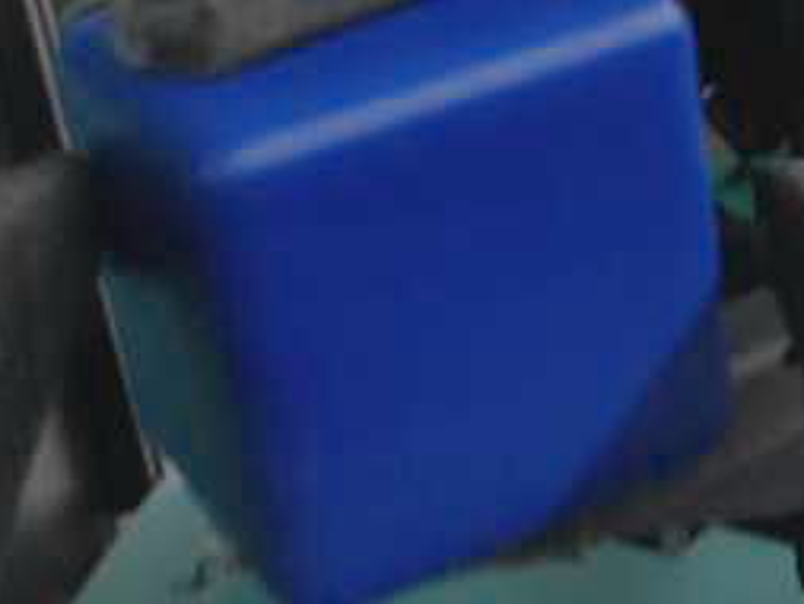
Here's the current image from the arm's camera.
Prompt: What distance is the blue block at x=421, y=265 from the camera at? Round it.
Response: ~6 inches

